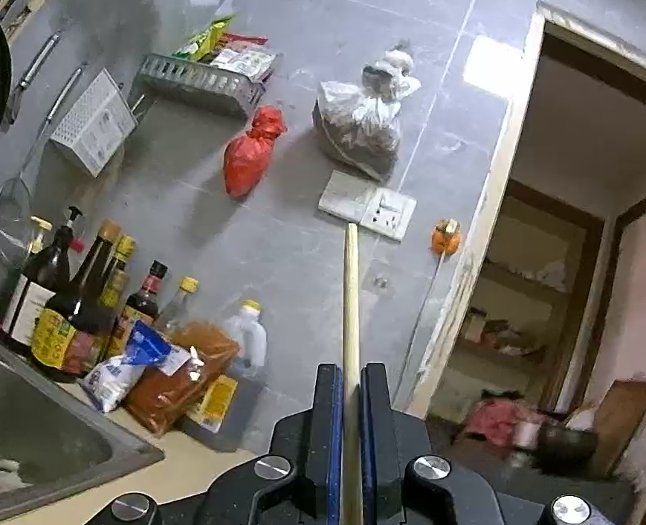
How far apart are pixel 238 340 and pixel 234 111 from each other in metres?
0.458

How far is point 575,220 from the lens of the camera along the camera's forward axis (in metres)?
2.102

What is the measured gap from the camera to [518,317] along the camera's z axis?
2118mm

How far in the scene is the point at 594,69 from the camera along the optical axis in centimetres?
103.9

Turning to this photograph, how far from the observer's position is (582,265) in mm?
2043

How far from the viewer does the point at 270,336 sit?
2.682 ft

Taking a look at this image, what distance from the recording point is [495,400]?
1804 millimetres

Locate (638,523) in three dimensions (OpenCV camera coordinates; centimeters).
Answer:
(86.1, 73.0, 88.2)

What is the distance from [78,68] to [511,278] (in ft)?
6.720

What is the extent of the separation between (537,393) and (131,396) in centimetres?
193.6

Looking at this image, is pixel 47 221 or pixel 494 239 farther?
pixel 494 239

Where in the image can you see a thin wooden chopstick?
(351,324)

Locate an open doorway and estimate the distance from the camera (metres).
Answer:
(617,279), 1.793 metres

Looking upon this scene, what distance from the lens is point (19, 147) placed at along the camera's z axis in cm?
63.0

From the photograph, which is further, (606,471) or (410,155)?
(606,471)

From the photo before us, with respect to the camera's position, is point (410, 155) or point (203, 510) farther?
point (410, 155)

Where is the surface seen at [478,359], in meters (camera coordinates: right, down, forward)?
(0.743, 0.468, 2.073)

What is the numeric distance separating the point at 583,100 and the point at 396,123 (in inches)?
54.55

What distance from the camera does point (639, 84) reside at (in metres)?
0.989
